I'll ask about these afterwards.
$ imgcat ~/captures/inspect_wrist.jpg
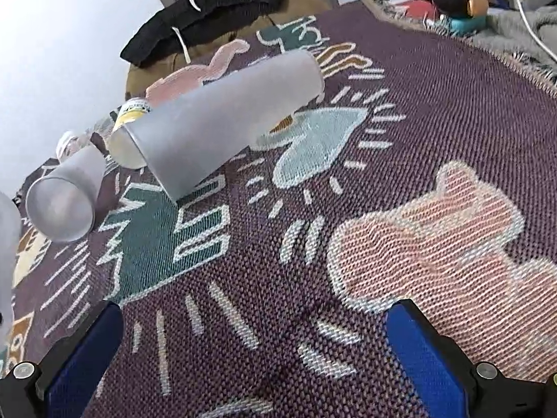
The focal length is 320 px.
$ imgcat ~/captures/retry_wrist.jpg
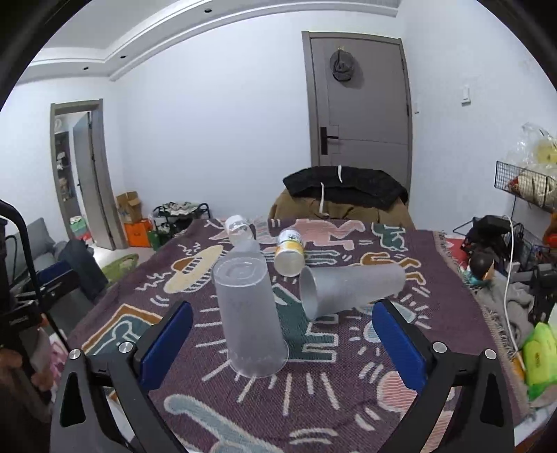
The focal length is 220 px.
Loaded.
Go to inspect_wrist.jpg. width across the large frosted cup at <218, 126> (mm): 67
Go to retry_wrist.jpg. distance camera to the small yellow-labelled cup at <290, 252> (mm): 424
